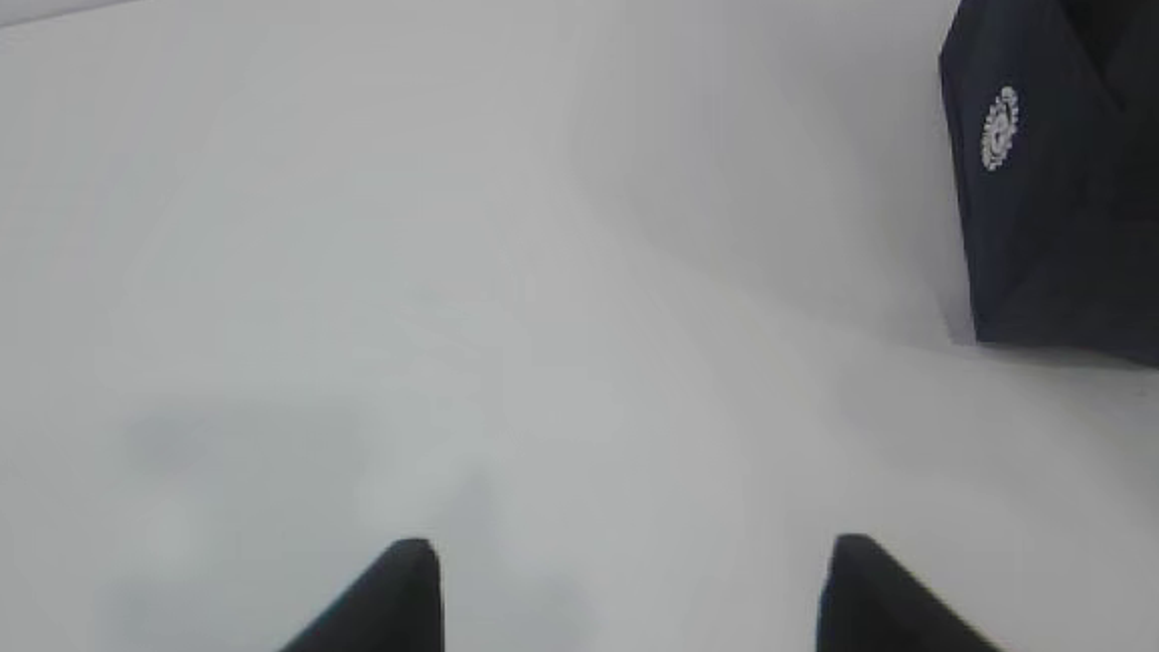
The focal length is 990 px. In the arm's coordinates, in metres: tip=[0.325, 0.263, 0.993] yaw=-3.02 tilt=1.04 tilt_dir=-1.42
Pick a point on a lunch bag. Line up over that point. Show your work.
Lunch bag: pixel (1123, 137)
Spot straight below the gripper: below the picture
Gap right in the picture ≈ 0.167 m
Gap up in the picture ≈ 0.221 m
Picture right, in the arm's axes = (cos(yaw), sin(yaw)) = (cos(-3.02), sin(-3.02)) = (-0.993, -0.121)
Picture up, in the arm's axes = (-sin(yaw), cos(yaw)) = (0.121, -0.993)
Move = gap right × picture right + gap up × picture up = 0.167 × (-0.993, -0.121) + 0.221 × (0.121, -0.993) = (-0.139, -0.240) m
Goal = tip + move = (0.325, 0.263) + (-0.139, -0.240) = (0.186, 0.023) m
Length of the move = √((-0.139)² + (-0.240)²) = 0.277 m
Lined up before the move (within 0.02 m)? 0.277 ≥ 0.02, so no
